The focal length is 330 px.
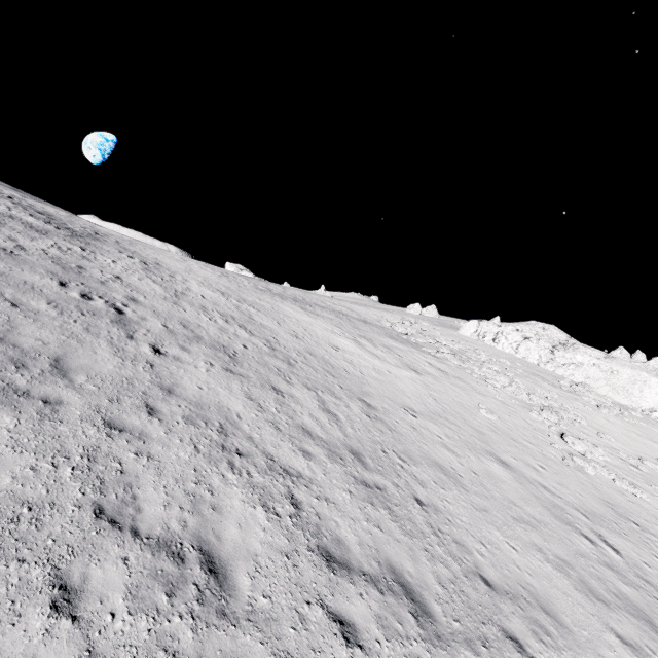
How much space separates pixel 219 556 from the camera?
5508 mm

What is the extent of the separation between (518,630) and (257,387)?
9223 mm

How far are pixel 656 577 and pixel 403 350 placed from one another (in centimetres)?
1734

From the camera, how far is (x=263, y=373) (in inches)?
511

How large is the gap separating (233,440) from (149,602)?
4059mm

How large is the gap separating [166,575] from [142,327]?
9117mm

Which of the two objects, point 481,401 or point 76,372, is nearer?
point 76,372

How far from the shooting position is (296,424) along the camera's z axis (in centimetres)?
1060

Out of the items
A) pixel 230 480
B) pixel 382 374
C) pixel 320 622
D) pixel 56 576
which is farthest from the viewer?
pixel 382 374

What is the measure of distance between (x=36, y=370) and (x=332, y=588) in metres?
7.76

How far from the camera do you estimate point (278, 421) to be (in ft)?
33.7

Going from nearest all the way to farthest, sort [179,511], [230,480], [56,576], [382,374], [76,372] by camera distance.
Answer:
[56,576]
[179,511]
[230,480]
[76,372]
[382,374]

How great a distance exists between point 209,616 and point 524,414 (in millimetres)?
22141

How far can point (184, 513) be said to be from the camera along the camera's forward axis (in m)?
5.91

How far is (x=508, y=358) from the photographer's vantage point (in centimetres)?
3425

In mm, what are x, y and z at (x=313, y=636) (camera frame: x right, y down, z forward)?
(-246, 4753, 5078)

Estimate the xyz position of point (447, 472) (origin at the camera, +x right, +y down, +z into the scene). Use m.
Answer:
(4.34, 5.24, 12.02)

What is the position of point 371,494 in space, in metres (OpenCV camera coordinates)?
(1.17, 4.52, 9.01)

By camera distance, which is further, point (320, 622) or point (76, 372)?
point (76, 372)

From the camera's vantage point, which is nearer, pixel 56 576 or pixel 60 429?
pixel 56 576

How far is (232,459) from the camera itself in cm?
777

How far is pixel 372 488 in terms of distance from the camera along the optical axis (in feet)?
30.3

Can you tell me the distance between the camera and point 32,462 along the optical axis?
5395mm
